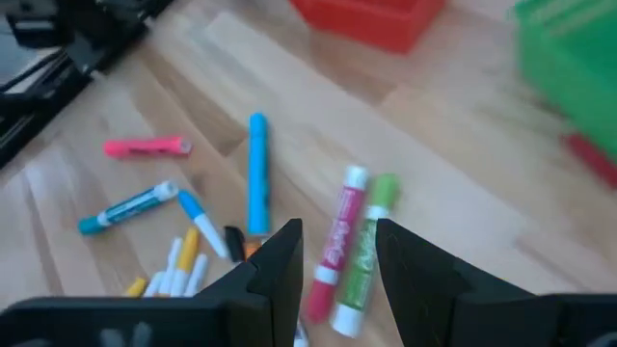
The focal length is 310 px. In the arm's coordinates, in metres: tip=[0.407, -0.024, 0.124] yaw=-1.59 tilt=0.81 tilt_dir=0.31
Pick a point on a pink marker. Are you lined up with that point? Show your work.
Pink marker: at (339, 231)
Going straight down, the gripper lands at: (384, 269)
Gap right in the image ≈ -0.030 m
Gap up in the image ≈ 0.027 m
Image right, in the arm's axes = (cos(yaw), sin(yaw)) = (cos(-1.59), sin(-1.59)) = (-0.019, -1.000)
Image up, in the arm's axes = (-sin(yaw), cos(yaw)) = (1.000, -0.019)
Move = gap right × image right + gap up × image up = -0.030 × (-0.019, -1.000) + 0.027 × (1.000, -0.019) = (0.028, 0.029) m
New position = tip + move = (0.407, -0.024) + (0.028, 0.029) = (0.435, 0.005) m
Length of the move = √(0.028² + 0.029²) = 0.040 m
Lined up (within 0.02 m)? 0.040 ≥ 0.02, so no
